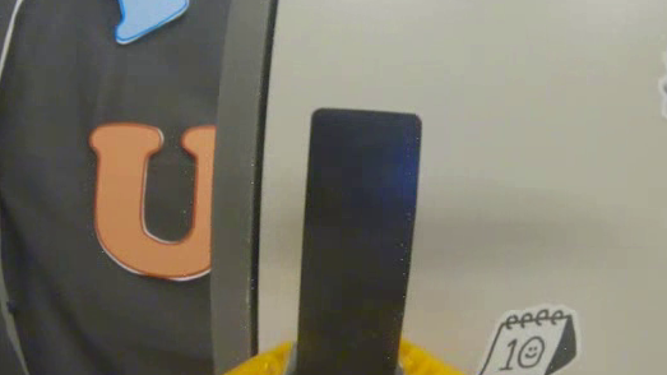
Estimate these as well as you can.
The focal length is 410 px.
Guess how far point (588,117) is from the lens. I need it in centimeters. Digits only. 14.9
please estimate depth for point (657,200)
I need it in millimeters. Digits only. 148
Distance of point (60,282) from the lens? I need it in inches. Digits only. 25.0
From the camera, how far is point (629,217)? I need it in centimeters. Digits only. 14.9
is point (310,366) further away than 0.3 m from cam no
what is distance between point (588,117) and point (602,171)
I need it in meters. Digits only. 0.027
